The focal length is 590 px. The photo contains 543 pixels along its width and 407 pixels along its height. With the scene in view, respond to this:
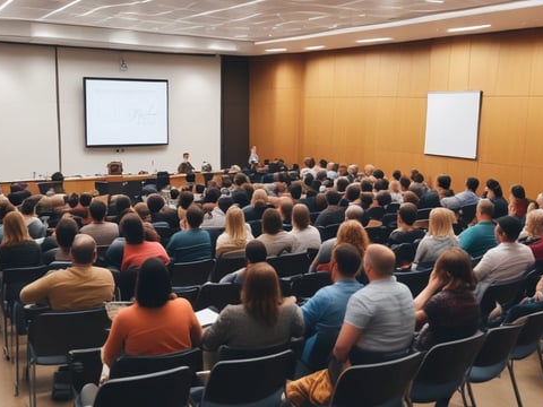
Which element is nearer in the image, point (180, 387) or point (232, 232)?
point (180, 387)

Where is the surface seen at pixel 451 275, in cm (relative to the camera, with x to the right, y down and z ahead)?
(113, 45, 371)

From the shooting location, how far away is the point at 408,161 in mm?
15211

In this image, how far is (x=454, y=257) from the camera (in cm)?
373

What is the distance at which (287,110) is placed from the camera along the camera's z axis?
18964 millimetres

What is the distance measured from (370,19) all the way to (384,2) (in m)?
2.30

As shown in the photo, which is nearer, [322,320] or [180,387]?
[180,387]

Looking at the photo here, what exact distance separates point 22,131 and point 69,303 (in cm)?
1185

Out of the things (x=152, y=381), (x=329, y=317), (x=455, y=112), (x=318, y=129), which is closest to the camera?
(x=152, y=381)

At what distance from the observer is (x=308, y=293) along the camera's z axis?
5.08m

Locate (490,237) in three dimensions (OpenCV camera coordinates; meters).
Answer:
(2.27, 0.36, 6.20)

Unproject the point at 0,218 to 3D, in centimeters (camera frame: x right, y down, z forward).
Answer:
(-327, 18, 694)

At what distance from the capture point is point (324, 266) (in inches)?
211

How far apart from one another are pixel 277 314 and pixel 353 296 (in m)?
0.45

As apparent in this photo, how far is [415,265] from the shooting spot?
567 cm

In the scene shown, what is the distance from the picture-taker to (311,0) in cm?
976

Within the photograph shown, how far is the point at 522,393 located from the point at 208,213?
14.5 ft

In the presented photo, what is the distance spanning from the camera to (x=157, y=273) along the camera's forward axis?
316 centimetres

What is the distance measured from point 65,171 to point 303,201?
8.80 meters

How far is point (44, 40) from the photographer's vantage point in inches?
549

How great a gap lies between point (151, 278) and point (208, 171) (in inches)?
543

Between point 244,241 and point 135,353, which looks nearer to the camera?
point 135,353

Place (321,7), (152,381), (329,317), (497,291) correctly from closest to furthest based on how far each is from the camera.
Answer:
1. (152,381)
2. (329,317)
3. (497,291)
4. (321,7)
